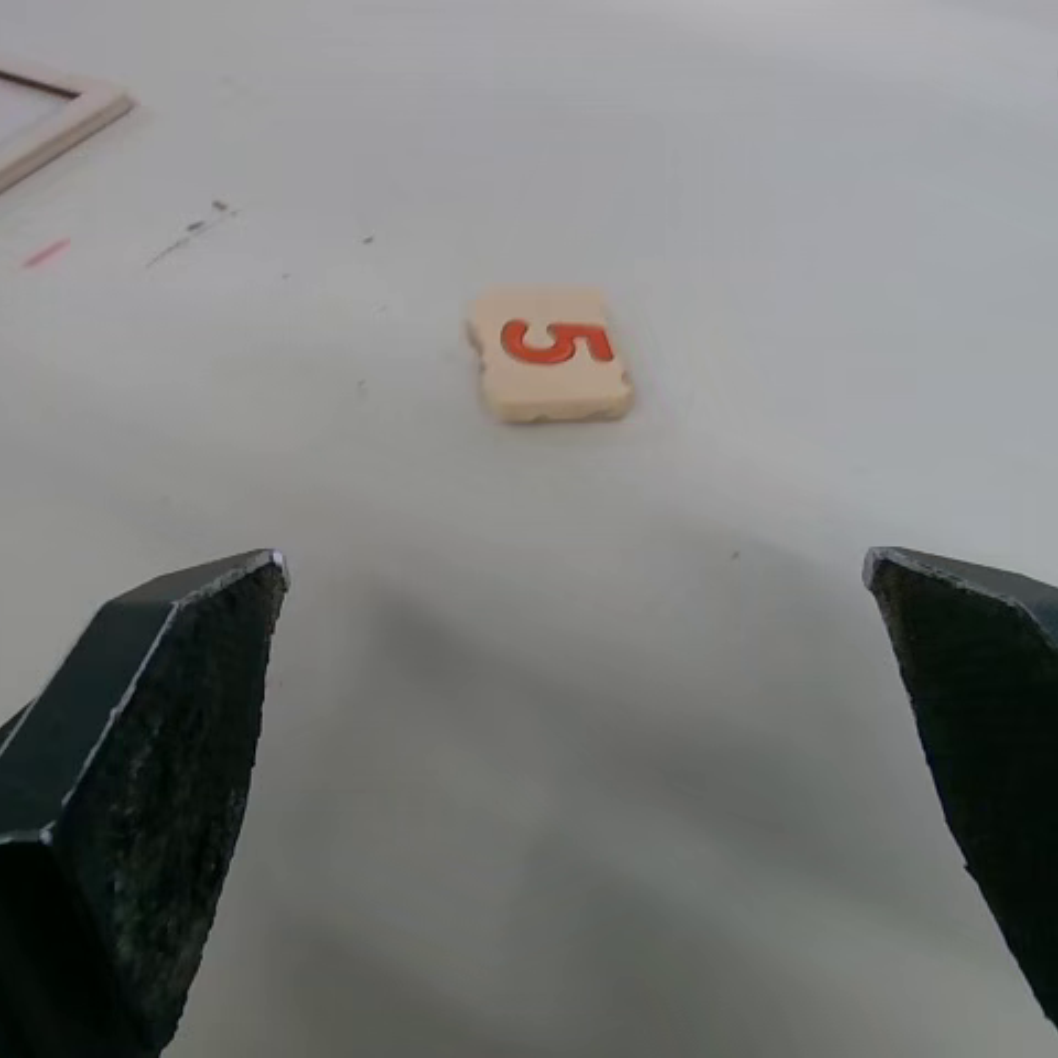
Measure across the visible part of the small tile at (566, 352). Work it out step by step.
Physical size ≈ 2.6 cm
Opposite edges: (481, 357), (615, 350)
Size in the image = √((615 - 481)² + (357 - 350)²) = 134 px
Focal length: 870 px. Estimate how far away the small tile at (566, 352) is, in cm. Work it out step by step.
Distance = focal length × physical size / size in the image = 870 × 2.6 / 134 = 16.9 cm
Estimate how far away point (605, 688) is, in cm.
12.3
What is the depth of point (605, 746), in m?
0.118
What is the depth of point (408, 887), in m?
0.104
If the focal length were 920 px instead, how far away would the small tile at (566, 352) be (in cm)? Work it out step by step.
Distance = focal length × physical size / size in the image = 920 × 2.6 / 134 = 17.9 cm
